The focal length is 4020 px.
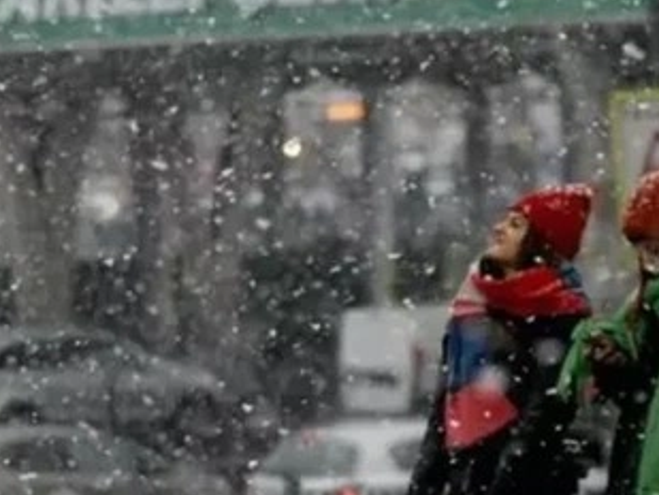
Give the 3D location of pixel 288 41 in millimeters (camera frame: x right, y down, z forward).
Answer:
(-385, -1957, 38268)

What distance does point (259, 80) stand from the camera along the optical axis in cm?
3999

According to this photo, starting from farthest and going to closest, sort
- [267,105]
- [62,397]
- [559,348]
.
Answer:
1. [267,105]
2. [62,397]
3. [559,348]

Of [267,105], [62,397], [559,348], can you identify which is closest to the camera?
[559,348]

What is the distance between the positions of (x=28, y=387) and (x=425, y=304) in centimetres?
931

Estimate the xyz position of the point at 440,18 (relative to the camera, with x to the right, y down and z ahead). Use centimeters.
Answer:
(102, -211, 3697)

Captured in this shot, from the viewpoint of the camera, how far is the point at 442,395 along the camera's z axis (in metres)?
11.1

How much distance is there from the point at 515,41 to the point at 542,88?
3.93 meters

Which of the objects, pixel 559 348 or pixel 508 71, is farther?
pixel 508 71

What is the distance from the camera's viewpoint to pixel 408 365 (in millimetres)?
40010

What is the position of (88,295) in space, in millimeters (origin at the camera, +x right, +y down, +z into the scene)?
(-2696, 537, 45014)

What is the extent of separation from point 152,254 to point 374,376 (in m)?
5.22

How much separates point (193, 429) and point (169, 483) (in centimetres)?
754

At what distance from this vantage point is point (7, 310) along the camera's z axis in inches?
1774

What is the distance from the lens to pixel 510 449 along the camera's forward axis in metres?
10.8

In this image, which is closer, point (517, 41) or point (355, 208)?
point (517, 41)

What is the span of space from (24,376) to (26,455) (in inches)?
299

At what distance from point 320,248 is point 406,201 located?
47.4 inches

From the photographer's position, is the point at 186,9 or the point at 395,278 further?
the point at 395,278

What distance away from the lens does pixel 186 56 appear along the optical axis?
128 ft

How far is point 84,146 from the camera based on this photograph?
42.5 m

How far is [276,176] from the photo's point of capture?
44.6 meters

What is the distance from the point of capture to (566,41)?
124 feet
